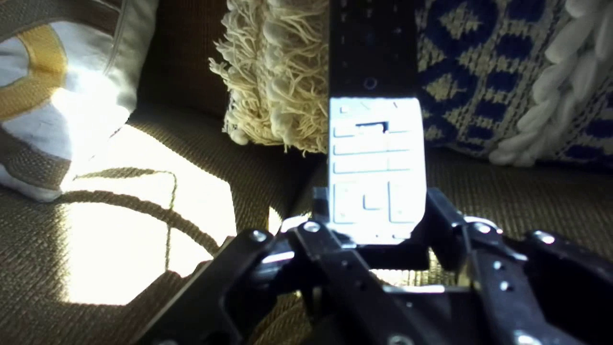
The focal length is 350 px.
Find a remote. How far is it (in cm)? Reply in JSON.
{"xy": [375, 145], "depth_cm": 15.8}
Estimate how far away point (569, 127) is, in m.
0.223
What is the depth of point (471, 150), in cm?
25.9
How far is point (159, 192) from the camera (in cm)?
24.8
